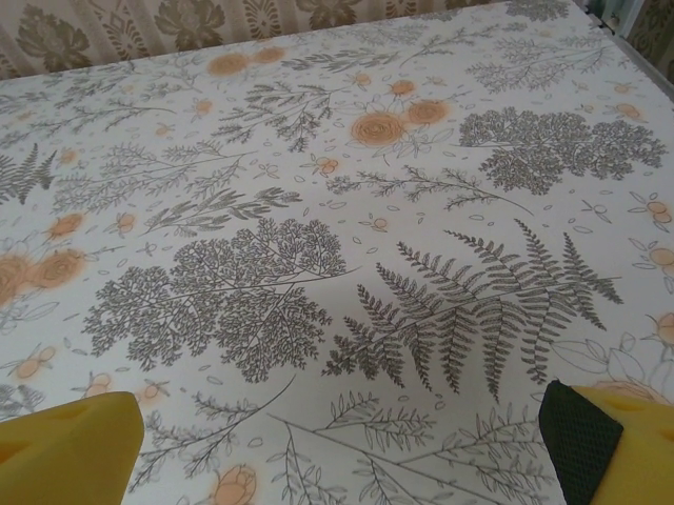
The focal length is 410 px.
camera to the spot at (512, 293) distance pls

approx. 22.1 centimetres

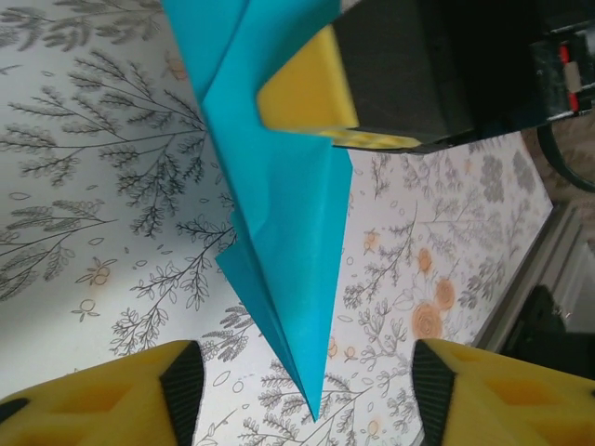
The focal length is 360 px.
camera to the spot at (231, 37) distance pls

approx. 13.6 centimetres

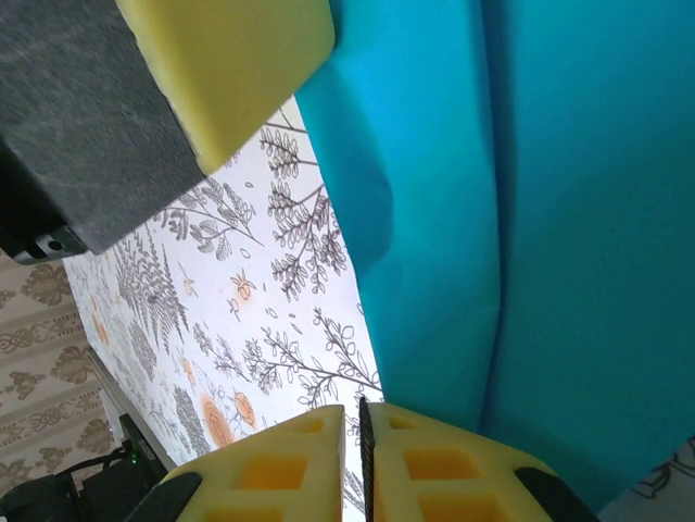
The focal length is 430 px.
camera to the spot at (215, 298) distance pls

approx. 18.7 centimetres

